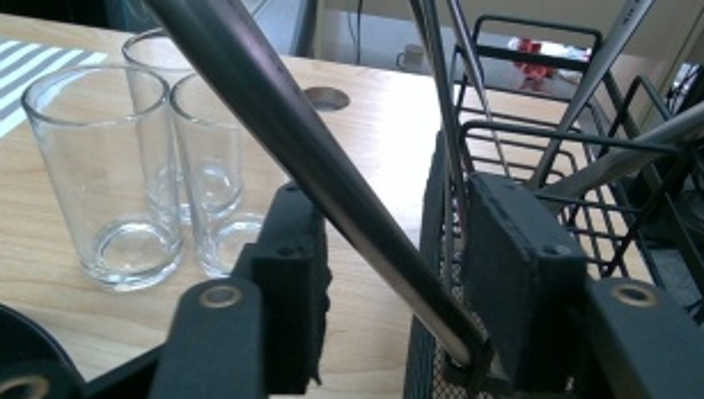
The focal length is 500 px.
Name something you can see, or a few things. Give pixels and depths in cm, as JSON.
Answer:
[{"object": "slanting silver metal utensil handle", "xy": [262, 106], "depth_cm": 6.1}]

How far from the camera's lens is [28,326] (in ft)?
0.700

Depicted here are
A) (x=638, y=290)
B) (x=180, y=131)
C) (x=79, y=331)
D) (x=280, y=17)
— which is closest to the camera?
(x=638, y=290)

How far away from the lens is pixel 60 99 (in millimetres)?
242

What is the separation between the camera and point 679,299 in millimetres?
1230

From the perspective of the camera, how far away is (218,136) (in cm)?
22.2

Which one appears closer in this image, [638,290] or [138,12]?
[638,290]

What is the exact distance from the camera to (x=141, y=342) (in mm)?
256

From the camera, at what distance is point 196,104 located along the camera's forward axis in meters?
0.256

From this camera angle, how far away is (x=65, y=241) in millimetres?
303

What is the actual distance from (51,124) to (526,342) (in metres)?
0.207

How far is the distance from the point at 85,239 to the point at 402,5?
4.969 feet

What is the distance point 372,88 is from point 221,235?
0.283 meters

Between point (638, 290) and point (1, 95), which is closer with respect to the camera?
point (638, 290)

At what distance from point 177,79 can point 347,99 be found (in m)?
0.242

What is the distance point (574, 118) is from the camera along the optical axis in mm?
260

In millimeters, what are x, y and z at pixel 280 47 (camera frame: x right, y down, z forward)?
(-311, -669, 2166)

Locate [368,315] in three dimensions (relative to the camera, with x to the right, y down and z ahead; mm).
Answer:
(9, 65, 283)
